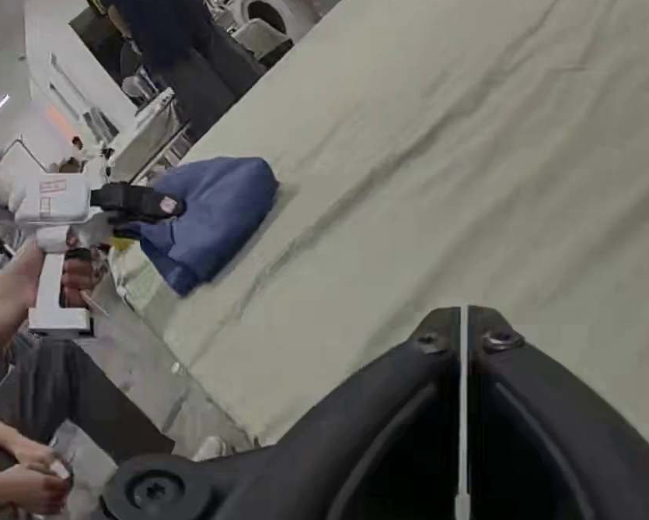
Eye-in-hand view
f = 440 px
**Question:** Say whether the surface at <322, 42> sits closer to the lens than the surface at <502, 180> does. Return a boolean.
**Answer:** False

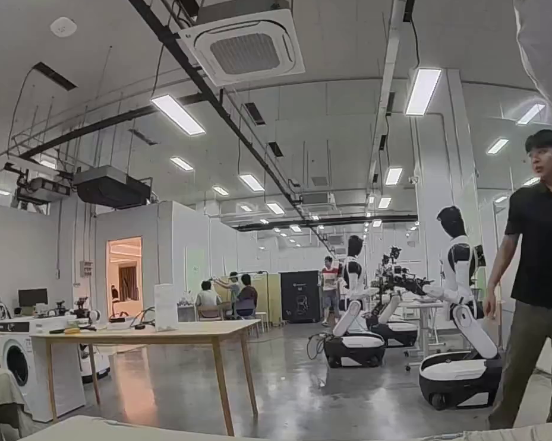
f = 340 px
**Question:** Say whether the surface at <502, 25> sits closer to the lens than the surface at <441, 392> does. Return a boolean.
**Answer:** False

